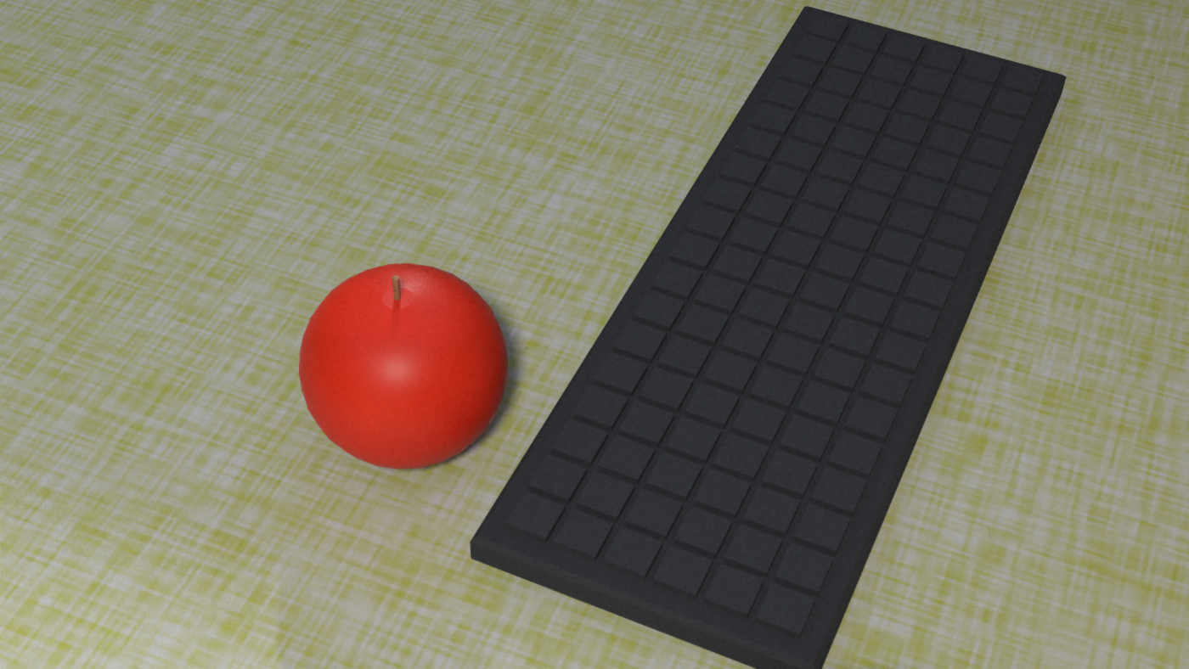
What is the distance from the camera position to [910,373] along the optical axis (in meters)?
0.651

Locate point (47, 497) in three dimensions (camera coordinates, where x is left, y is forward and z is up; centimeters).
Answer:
(20.3, 62.2, -6.1)

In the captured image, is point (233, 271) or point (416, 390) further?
point (233, 271)

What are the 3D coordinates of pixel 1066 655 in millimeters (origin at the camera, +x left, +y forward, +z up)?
(-164, 581, -111)

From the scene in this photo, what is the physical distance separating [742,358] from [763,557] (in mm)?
95

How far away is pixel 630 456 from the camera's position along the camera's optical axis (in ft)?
2.026

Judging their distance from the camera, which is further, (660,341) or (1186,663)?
(660,341)

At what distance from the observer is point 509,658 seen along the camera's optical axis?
0.577 m

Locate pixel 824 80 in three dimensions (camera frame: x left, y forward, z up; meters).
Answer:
(-0.106, 0.774, 0.117)

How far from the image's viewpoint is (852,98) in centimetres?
76.9

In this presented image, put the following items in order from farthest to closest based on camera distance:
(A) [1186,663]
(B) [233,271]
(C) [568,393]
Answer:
(B) [233,271] → (C) [568,393] → (A) [1186,663]

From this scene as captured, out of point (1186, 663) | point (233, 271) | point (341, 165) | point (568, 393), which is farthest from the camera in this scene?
point (341, 165)

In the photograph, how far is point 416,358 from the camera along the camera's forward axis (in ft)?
1.920

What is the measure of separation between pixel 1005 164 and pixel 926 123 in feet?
0.133

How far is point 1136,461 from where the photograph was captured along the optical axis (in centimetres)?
64.1

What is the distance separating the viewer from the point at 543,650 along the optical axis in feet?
1.900

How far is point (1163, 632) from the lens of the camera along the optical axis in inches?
23.16

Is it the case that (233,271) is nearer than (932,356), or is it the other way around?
(932,356)

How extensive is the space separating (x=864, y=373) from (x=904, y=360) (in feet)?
0.054

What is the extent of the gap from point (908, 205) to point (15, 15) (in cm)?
44.6

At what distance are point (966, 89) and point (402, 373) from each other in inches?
12.90

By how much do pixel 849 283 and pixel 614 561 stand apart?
0.566 ft

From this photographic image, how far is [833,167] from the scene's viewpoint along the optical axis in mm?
731
